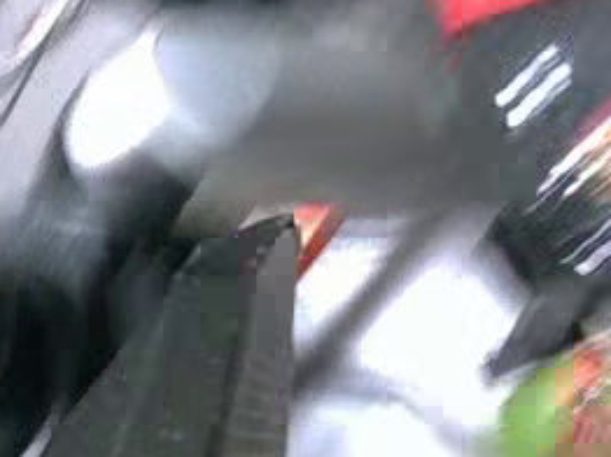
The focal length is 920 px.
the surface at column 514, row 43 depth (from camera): 19.0 centimetres
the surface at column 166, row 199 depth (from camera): 40.1 centimetres
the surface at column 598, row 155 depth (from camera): 17.1 centimetres
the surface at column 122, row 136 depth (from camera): 39.5 centimetres
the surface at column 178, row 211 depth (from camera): 40.4 centimetres
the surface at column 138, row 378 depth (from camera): 7.4 centimetres
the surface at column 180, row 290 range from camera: 8.3 centimetres
